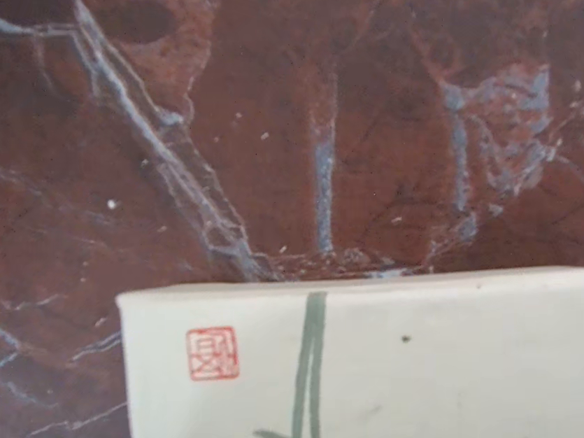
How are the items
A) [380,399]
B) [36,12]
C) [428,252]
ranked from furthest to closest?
1. [36,12]
2. [428,252]
3. [380,399]

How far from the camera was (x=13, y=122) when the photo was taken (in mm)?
124

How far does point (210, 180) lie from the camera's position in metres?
0.113

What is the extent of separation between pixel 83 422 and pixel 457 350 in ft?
0.289

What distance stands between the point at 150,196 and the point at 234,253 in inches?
0.88

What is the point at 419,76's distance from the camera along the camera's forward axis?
105 mm

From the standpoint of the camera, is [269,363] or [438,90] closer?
[269,363]

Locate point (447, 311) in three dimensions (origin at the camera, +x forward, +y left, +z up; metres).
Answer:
(0.078, -0.027, -0.015)

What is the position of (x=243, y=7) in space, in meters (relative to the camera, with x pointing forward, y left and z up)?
(0.114, 0.009, 0.043)

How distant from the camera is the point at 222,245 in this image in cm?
11.2

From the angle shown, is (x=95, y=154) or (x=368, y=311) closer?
(x=368, y=311)

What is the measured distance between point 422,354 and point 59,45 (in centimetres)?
10.3

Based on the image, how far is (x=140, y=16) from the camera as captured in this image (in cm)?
11.9

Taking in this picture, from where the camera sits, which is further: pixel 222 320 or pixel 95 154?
pixel 95 154

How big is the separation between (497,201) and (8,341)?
0.378 feet

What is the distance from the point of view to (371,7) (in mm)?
108

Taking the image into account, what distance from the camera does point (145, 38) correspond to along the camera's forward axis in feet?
0.389

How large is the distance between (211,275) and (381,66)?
0.058m

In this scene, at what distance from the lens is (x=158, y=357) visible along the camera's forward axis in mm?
88

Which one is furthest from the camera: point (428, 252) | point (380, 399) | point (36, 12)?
point (36, 12)

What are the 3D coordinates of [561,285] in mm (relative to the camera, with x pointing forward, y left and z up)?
(74, -47, -11)

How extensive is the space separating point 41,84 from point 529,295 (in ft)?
0.373

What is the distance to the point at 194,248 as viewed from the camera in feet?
0.371
